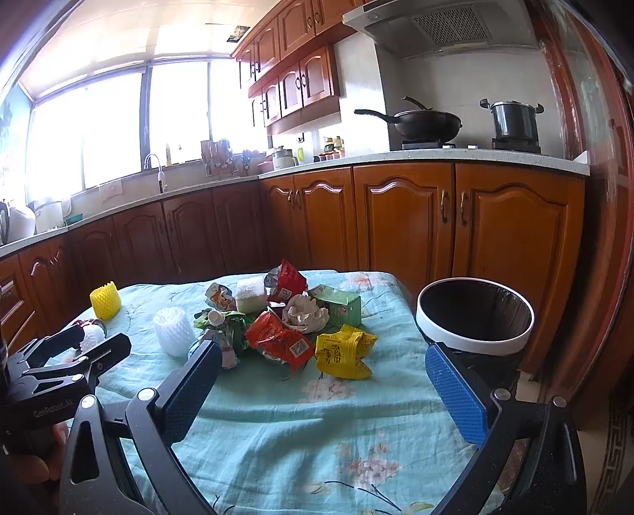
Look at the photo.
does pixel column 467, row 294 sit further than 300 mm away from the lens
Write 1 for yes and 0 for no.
1
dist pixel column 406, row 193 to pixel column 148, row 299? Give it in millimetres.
Approx. 849 mm
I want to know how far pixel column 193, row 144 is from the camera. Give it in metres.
Approx. 1.481 m
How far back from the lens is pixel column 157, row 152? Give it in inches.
Approx. 52.1 in
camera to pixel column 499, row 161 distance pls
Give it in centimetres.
Approx. 49.3 cm
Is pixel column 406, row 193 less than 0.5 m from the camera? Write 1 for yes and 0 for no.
0
